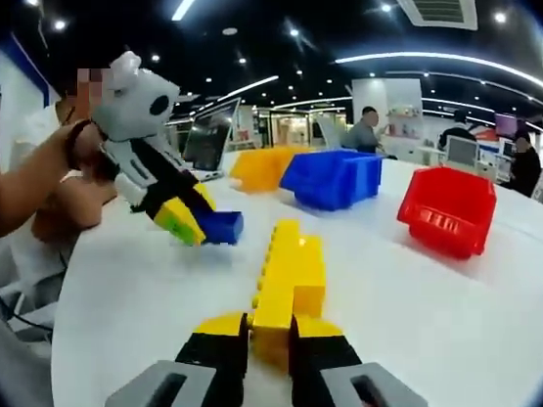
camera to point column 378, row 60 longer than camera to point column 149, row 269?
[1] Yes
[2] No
[1]
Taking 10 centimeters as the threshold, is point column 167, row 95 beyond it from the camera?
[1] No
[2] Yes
[2]
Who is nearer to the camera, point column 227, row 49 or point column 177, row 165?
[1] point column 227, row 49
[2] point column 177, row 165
[2]
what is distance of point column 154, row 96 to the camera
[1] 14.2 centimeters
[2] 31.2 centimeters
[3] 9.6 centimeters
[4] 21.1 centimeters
[1]
